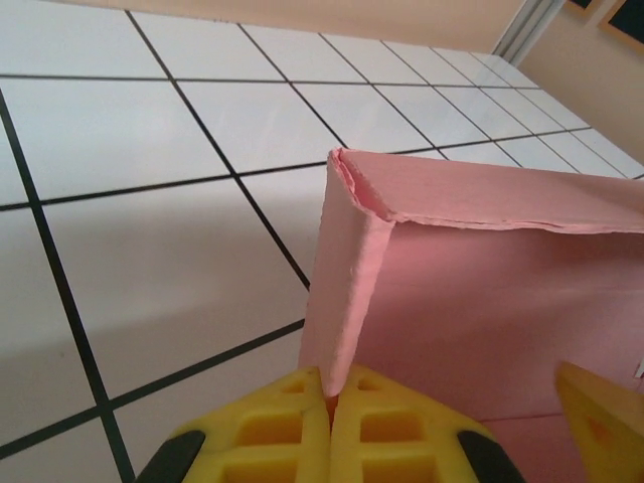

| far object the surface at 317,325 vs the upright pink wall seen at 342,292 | surface at 317,325 |
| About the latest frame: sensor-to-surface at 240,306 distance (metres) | 0.180 |
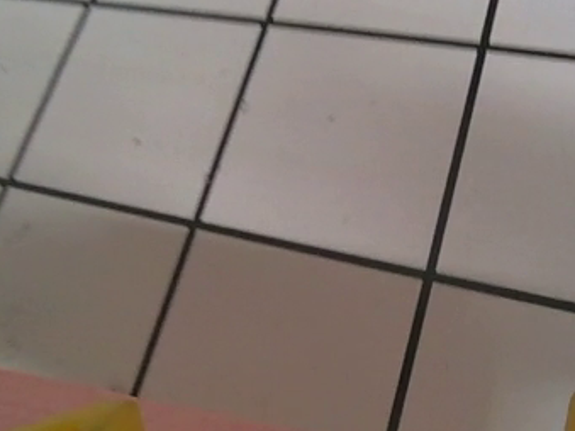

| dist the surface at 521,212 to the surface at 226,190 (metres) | 0.120 |
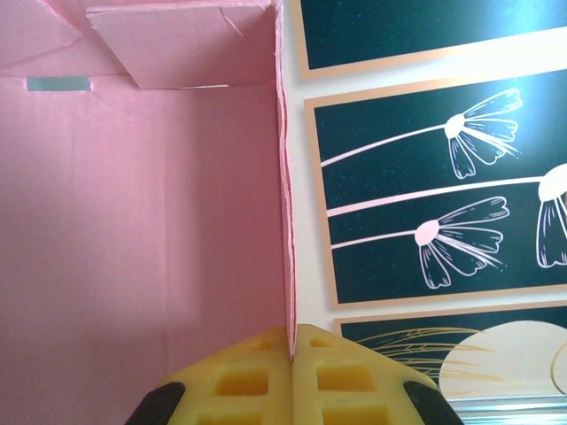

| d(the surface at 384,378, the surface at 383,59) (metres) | 0.397 |
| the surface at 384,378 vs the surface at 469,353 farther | surface at 469,353 |
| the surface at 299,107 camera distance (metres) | 0.419 |
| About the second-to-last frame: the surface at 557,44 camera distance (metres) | 0.263 |
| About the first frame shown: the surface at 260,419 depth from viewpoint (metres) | 0.072 |
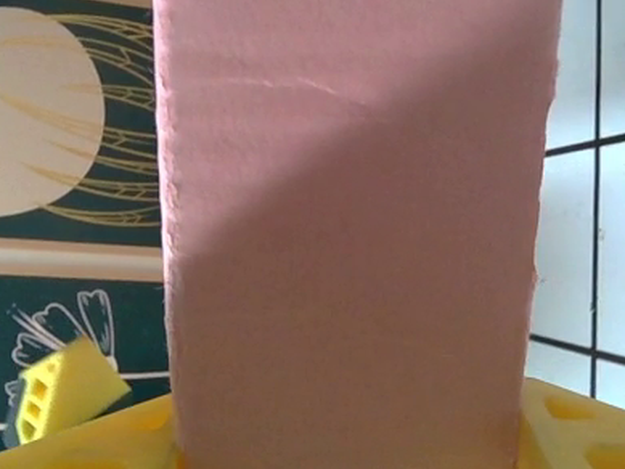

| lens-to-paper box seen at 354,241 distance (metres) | 0.069 |
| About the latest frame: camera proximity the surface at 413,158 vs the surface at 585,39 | surface at 413,158 |
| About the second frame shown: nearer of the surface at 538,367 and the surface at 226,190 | surface at 538,367 |
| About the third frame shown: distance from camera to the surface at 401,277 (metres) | 0.527 |
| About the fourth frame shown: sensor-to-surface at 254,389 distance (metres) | 0.074 |
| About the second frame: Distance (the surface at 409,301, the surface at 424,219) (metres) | 0.032 |
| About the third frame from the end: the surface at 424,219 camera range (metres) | 0.255 |
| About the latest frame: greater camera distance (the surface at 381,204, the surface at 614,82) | surface at 614,82 |
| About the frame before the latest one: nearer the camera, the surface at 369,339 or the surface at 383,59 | surface at 383,59 |
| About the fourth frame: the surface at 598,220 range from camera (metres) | 0.298 |
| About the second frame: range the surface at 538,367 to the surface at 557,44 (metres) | 0.129 |
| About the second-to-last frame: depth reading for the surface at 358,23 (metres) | 0.375 |
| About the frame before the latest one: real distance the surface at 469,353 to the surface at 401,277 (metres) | 0.208 |
